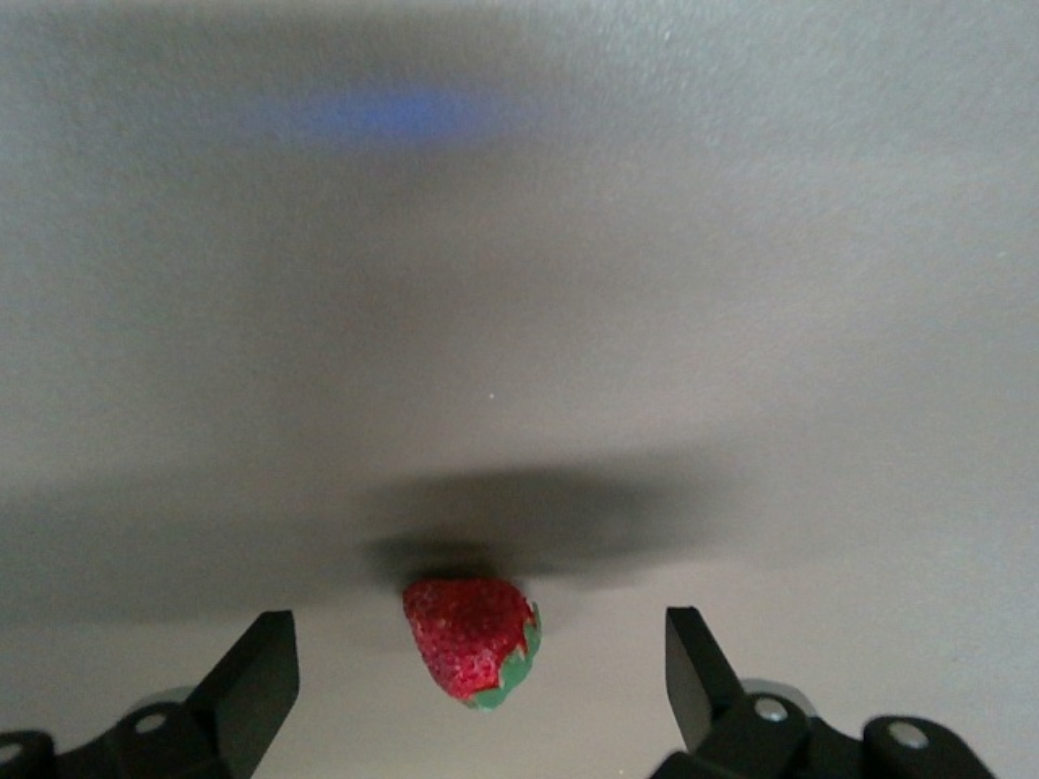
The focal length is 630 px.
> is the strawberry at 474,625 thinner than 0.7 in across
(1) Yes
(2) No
(2) No
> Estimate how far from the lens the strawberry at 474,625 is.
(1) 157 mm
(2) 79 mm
(1) 157 mm
